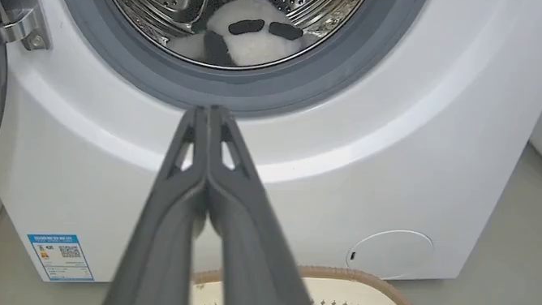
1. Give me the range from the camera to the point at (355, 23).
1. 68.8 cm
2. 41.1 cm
2
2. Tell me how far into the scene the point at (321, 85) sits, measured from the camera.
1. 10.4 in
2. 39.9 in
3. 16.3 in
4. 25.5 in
3
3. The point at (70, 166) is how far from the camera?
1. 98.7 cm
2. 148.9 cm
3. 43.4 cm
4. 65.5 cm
3
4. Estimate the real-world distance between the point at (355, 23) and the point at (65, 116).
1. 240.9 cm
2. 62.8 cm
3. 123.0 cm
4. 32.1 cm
4
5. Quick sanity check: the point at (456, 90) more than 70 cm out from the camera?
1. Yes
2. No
2
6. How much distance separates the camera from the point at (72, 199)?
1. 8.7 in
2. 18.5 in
2
